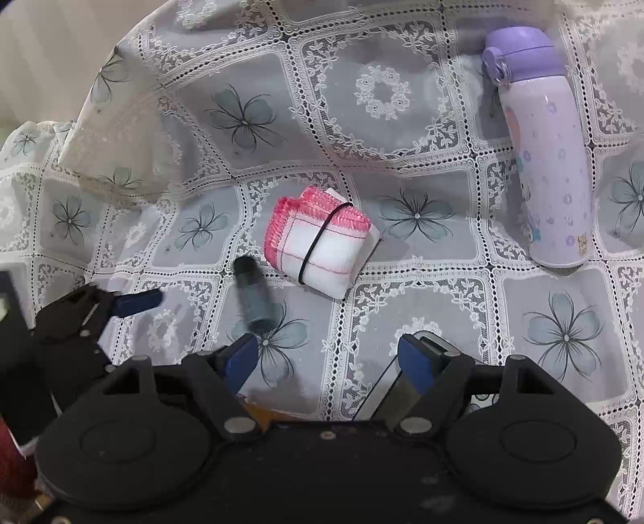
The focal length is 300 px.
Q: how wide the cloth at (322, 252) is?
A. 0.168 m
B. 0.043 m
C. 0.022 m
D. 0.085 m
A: D
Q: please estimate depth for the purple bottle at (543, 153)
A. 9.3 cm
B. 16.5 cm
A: B
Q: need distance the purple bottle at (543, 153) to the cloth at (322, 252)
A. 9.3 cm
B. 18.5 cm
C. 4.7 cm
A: B
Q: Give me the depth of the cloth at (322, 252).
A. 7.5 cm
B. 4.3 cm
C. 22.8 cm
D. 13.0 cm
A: C
